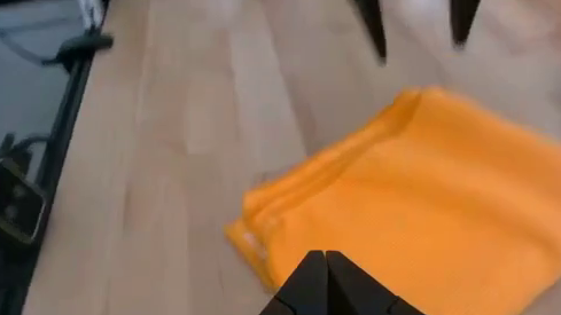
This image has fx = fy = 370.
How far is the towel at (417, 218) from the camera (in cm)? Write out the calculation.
Real size ≈ 16.1 cm
Edges: (300, 164), (554, 282)
Apparent size = √((554 − 300)² + (282 − 164)²) = 280 px
Distance from the camera = focal length × real size ÷ apparent size = 370 × 16.1 ÷ 280 = 21.3 cm
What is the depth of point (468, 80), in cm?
31.6
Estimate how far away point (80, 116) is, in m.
0.335
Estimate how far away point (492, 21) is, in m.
0.371
